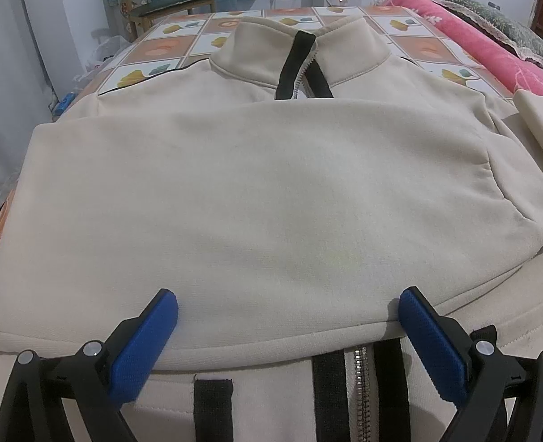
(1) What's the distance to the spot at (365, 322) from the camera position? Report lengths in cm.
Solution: 10.3
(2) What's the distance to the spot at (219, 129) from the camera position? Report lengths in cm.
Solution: 16.7
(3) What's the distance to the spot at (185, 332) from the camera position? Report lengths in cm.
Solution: 10.3
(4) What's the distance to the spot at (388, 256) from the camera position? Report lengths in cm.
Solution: 11.8
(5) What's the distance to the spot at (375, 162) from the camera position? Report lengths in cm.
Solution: 15.3
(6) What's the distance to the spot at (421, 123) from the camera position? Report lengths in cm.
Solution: 16.0
